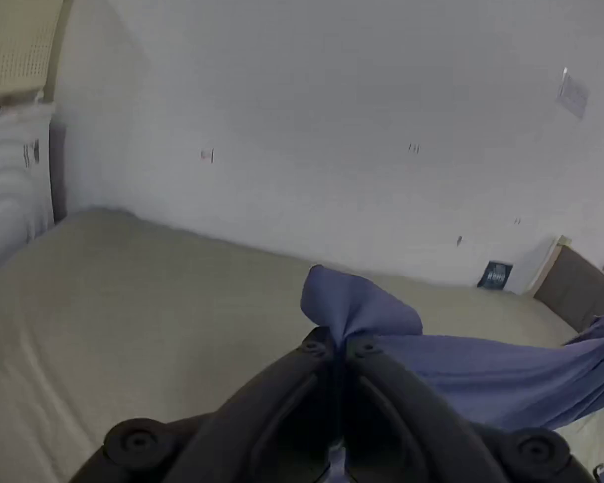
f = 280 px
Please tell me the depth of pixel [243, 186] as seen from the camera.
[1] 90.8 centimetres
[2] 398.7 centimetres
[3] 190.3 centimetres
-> [1] 90.8 centimetres
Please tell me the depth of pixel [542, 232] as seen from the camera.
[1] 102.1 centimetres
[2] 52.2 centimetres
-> [1] 102.1 centimetres
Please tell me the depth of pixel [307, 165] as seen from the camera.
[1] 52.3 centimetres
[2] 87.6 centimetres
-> [2] 87.6 centimetres
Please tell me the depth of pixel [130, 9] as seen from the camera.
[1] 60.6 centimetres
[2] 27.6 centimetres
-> [1] 60.6 centimetres
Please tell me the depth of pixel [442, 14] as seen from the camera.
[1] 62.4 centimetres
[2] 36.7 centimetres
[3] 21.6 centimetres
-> [1] 62.4 centimetres
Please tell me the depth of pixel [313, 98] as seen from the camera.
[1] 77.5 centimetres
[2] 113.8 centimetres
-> [1] 77.5 centimetres
